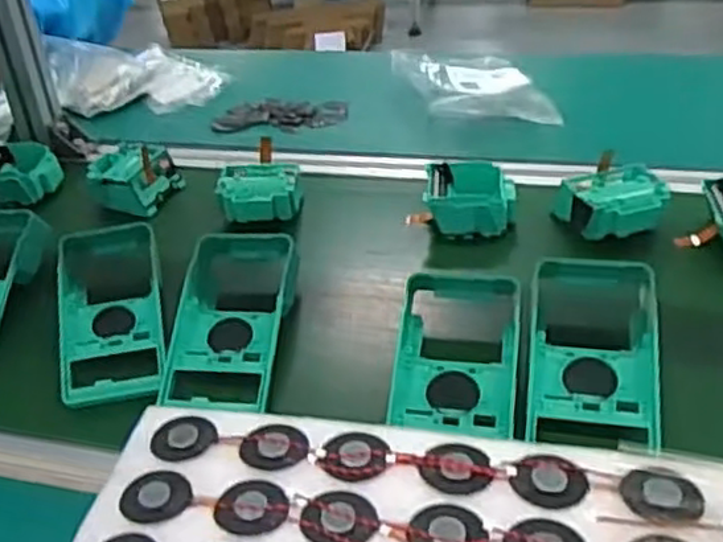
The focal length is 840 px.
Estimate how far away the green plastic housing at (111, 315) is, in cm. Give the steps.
Edges: (108, 227), (113, 401)
Physical size ≈ 14.4 cm
Size in pixels = √((113 − 108)² + (401 − 227)²) = 174 px
Distance = focal length × physical size / size in pixels = 840 × 14.4 / 174 = 69.5 cm
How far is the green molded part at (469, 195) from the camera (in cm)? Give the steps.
Edges: (422, 199), (516, 199)
Physical size ≈ 8.8 cm
Size in pixels = 516 − 422 = 94 px
Distance = focal length × physical size / size in pixels = 840 × 8.8 / 94 = 78.6 cm
